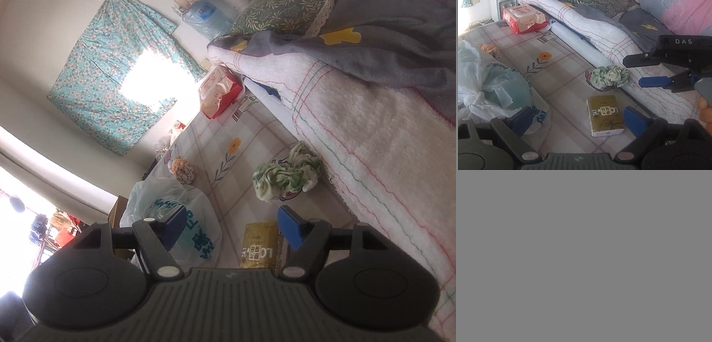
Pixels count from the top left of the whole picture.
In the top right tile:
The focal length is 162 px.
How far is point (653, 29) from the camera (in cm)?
56.8
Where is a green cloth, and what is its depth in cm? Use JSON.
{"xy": [609, 76], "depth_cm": 30.7}
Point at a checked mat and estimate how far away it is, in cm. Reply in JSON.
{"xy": [555, 72], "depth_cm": 37.5}
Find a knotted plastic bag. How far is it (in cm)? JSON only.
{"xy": [483, 87], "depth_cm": 20.1}
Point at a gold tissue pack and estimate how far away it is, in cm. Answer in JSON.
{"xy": [604, 115], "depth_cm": 26.9}
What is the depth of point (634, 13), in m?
0.698
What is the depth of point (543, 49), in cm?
44.0
